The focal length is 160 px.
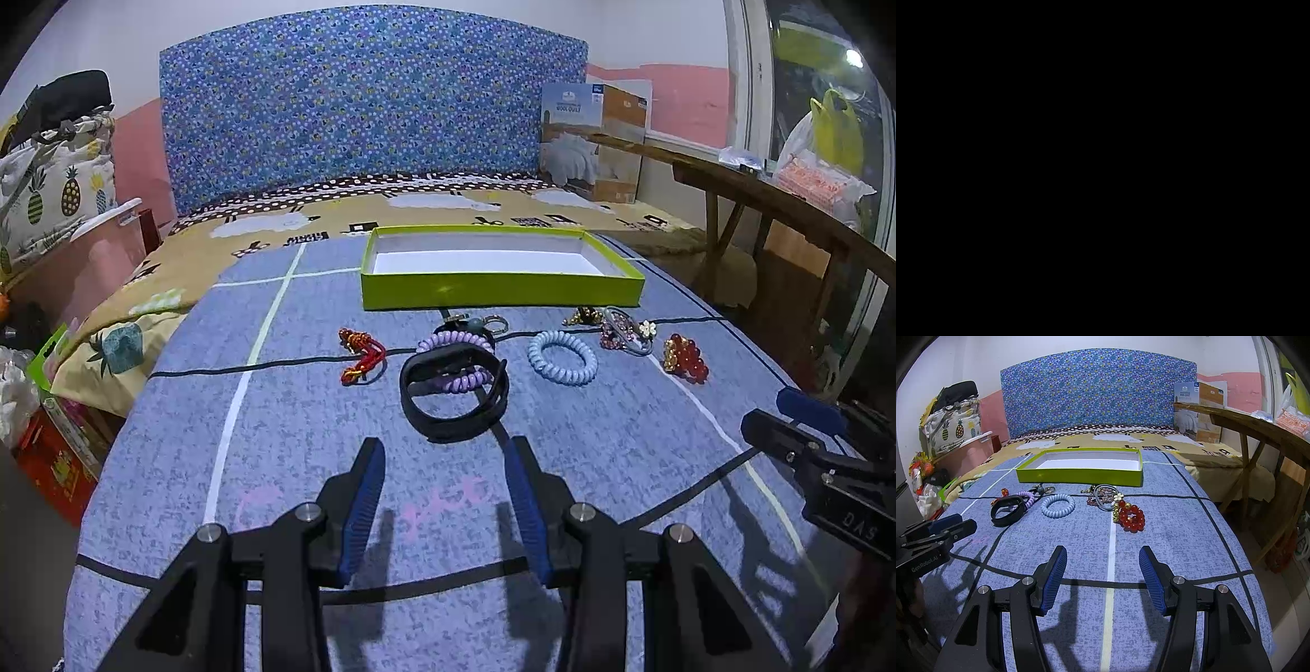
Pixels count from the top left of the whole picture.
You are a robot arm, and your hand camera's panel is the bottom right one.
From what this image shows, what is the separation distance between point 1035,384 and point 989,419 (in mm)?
615

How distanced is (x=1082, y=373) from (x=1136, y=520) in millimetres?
1487

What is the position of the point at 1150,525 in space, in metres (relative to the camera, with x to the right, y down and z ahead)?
(0.065, 0.022, 0.206)

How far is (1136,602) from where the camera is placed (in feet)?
0.402

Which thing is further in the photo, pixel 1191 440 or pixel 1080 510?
pixel 1191 440

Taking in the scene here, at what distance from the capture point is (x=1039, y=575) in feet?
0.258

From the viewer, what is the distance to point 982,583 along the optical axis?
0.417ft

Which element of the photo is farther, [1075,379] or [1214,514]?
[1075,379]

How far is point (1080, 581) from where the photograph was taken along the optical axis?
143 millimetres

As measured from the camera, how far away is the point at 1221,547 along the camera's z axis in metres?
0.161

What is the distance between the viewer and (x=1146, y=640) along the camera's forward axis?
92 millimetres

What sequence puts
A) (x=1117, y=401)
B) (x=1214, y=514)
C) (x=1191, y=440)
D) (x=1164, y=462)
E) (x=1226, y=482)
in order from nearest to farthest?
(x=1214, y=514), (x=1164, y=462), (x=1226, y=482), (x=1191, y=440), (x=1117, y=401)

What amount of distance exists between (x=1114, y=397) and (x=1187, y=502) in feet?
4.489

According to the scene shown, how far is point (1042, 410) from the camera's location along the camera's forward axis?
47.64 inches

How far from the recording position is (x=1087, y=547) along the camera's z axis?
18.0cm

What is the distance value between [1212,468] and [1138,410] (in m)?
1.016

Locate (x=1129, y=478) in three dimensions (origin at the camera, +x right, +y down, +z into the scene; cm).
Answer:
(5.1, -5.8, 28.6)

